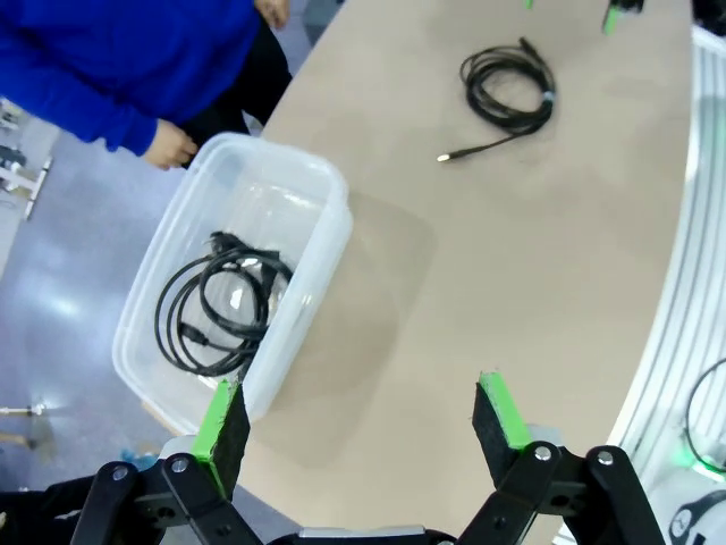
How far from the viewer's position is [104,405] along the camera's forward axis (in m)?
1.711

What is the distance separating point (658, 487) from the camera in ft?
1.454

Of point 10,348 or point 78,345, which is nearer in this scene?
point 78,345

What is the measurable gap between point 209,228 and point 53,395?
219.5 centimetres

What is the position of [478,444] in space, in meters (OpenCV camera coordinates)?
(0.130, 0.183, 0.423)

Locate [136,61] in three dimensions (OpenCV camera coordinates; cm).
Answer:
(-39.6, -38.4, 57.5)

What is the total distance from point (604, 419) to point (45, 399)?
268.5cm

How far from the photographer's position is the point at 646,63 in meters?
0.447

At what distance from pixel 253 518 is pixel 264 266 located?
1.373m

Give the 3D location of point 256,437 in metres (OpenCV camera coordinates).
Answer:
(-0.137, 0.204, 0.498)

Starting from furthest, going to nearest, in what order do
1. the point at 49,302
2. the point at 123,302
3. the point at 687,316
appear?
the point at 49,302 > the point at 123,302 > the point at 687,316

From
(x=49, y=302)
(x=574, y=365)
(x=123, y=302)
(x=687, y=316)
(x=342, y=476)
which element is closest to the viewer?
(x=574, y=365)

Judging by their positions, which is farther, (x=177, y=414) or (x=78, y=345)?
(x=78, y=345)

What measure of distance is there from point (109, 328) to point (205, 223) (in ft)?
5.514

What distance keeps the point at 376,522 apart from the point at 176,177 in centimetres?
186.0

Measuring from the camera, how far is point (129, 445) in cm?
161.9

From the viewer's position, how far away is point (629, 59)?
455 mm

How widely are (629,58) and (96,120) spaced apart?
2.867ft

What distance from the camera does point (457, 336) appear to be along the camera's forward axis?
1.494 ft

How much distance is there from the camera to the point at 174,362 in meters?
0.464

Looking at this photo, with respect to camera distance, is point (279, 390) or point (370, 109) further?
point (370, 109)

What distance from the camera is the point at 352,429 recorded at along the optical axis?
467mm

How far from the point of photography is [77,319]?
6.188ft
